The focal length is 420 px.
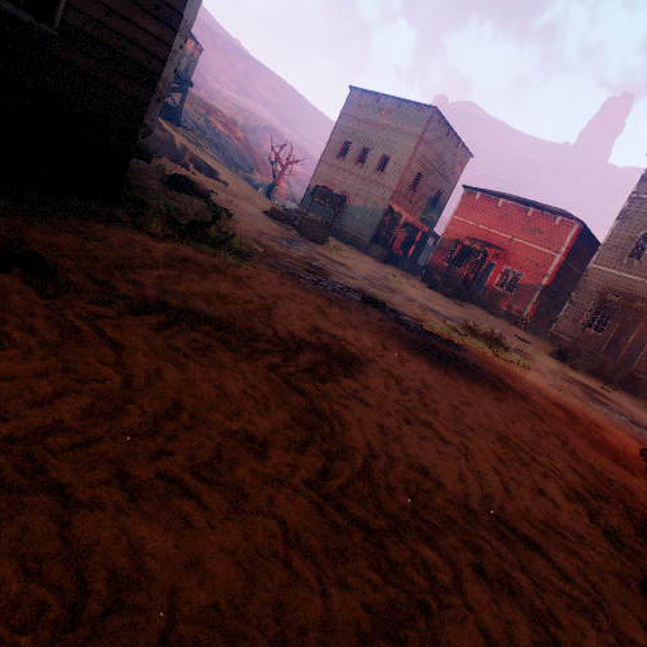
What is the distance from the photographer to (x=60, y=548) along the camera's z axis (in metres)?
1.51

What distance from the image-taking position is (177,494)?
194 centimetres

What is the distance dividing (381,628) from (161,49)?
6.92 m

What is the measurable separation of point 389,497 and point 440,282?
78.3 feet

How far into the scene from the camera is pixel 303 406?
3.26 meters

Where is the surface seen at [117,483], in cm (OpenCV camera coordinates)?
(-85, 67, 184)

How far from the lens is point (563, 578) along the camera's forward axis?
262 cm

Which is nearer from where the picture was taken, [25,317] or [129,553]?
[129,553]

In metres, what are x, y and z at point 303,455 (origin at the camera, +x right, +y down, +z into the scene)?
(-0.12, 0.81, 2.63)

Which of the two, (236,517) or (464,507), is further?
(464,507)

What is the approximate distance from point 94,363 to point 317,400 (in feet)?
5.21

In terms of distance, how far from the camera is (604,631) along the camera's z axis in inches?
89.6

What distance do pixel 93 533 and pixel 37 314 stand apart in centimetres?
181

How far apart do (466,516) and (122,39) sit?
6.80m

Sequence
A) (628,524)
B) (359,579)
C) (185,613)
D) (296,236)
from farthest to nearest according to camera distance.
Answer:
(296,236)
(628,524)
(359,579)
(185,613)

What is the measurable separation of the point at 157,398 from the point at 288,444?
0.82 meters

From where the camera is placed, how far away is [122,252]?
191 inches

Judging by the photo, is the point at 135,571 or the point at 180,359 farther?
the point at 180,359

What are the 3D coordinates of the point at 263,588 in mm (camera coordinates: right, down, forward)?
(-225, 1024, 1679)

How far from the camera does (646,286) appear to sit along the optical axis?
18605mm

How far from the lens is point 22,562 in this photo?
1.42 m

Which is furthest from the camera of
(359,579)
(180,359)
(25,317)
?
(180,359)

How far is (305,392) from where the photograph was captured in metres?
3.49
